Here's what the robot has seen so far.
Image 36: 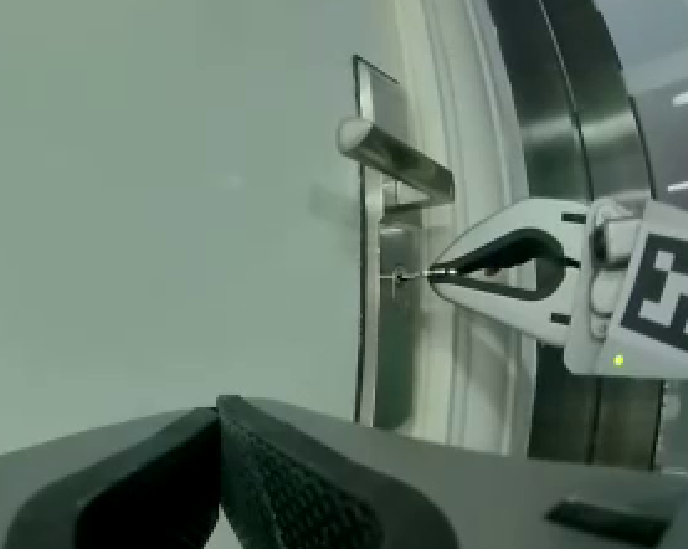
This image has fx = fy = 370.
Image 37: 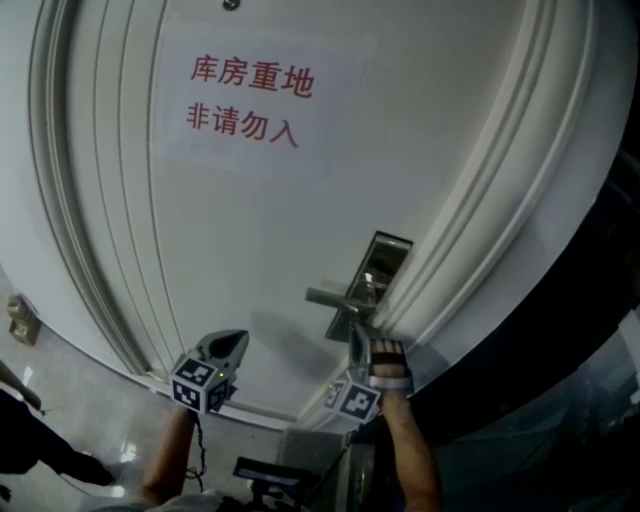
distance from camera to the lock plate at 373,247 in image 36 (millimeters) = 309
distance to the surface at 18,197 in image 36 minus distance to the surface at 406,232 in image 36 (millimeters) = -219
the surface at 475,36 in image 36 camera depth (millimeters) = 438
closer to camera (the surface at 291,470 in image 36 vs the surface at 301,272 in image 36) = surface at 291,470 in image 36
